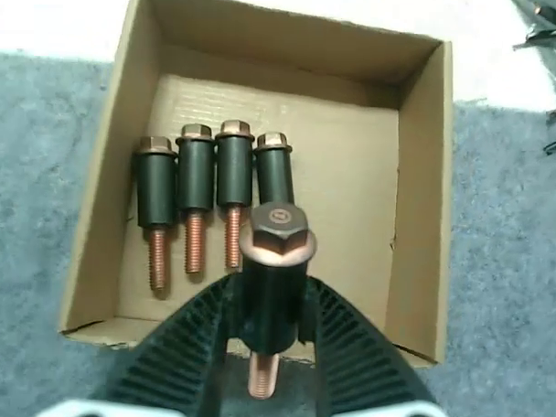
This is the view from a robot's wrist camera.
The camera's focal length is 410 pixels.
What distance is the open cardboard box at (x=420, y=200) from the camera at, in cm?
Approximately 20.2 centimetres.

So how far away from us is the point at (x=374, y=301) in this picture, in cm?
Approximately 21.9 centimetres.

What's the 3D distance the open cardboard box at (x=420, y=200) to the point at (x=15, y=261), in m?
Approximately 0.198 metres.

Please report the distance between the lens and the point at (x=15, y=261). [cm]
Approximately 20.2 centimetres.

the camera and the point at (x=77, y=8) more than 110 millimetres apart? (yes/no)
Yes.

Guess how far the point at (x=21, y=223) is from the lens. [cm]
Approximately 20.5 centimetres.

